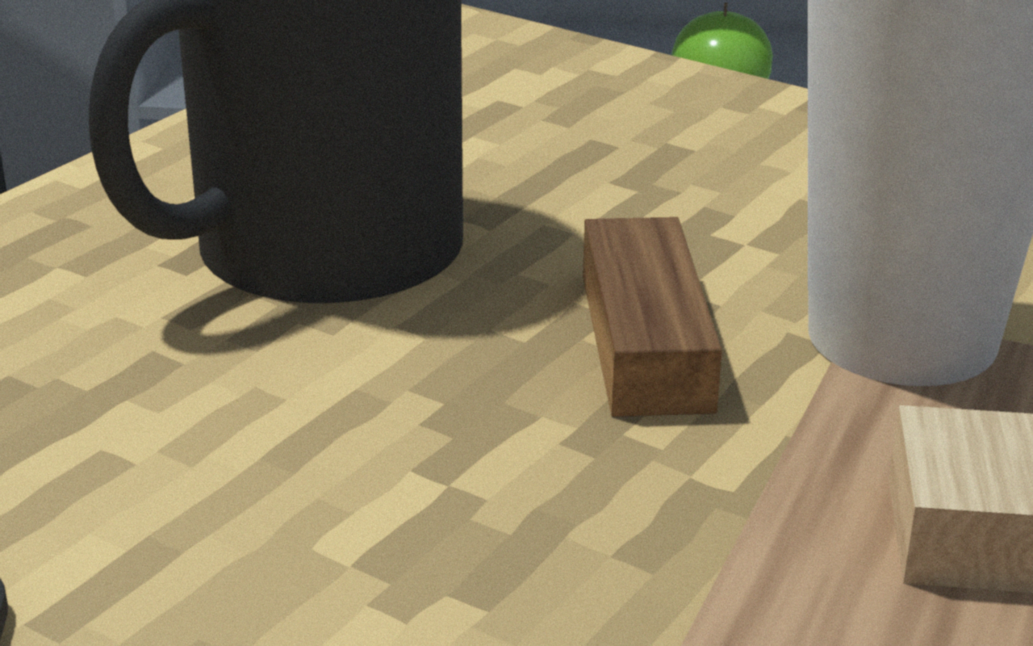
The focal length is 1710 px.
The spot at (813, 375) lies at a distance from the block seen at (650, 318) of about 1.9 inches.
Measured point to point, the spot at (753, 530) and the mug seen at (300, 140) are 6.3 inches apart.
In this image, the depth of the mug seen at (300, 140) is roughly 17.8 inches.
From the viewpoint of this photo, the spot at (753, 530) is 15.2 inches away.
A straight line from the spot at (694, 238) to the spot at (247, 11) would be 6.0 inches long.
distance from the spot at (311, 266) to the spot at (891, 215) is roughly 6.2 inches
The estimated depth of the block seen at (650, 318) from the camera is 17.0 inches.
